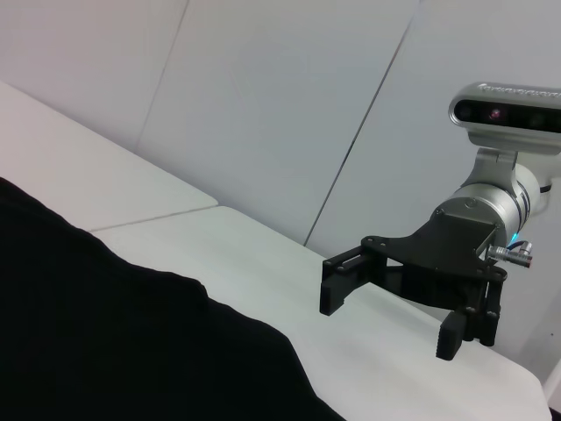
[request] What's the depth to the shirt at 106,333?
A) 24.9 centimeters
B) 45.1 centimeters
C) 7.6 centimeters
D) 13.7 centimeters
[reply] B
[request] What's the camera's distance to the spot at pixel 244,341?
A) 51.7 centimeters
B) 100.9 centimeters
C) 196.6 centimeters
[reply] A
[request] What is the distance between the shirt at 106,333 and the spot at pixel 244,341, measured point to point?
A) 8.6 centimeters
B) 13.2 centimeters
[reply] B
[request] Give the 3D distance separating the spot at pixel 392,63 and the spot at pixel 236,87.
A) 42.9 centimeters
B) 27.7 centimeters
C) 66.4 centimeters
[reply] B
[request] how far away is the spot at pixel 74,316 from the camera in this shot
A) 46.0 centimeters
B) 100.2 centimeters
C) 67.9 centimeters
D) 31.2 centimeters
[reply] A
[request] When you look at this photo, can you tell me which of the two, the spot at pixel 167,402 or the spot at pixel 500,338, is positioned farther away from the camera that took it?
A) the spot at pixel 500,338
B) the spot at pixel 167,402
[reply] A
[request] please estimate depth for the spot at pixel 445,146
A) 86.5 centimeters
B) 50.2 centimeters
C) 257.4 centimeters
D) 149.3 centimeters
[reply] A
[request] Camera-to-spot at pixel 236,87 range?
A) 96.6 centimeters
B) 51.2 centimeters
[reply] A
